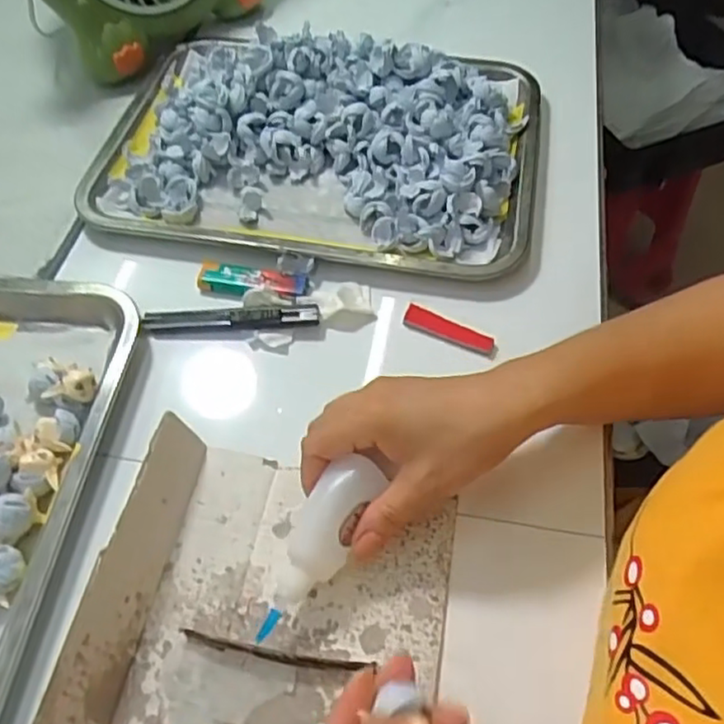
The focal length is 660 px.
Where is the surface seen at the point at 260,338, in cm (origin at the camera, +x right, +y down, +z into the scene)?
(-7.0, -1.6, 45.4)

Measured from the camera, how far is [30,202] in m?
0.551

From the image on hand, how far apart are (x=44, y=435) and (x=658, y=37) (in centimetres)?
106.7

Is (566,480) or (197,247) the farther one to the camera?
(197,247)

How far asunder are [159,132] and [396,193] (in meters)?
0.208

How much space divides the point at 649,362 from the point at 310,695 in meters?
0.253

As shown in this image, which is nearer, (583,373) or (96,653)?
(96,653)

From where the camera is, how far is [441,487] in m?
0.344

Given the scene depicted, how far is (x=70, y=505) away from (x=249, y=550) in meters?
0.103

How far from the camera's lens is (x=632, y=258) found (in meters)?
1.388

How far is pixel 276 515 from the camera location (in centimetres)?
38.5

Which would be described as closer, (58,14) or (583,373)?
(583,373)

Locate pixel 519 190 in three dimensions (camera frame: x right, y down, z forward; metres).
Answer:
(0.122, -0.134, 0.513)

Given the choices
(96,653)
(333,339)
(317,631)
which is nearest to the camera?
(96,653)

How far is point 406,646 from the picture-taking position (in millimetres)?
342

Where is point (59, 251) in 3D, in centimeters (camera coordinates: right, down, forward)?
(-23.4, -8.5, 51.1)

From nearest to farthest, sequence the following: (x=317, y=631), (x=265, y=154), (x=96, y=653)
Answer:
(x=96, y=653) < (x=317, y=631) < (x=265, y=154)

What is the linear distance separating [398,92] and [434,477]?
344mm

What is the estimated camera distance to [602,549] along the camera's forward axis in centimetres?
37.2

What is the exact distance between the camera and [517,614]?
0.350 meters

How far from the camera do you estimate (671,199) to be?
133.5 cm

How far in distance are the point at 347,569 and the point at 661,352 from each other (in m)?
0.216

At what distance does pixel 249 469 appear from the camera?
1.317 feet
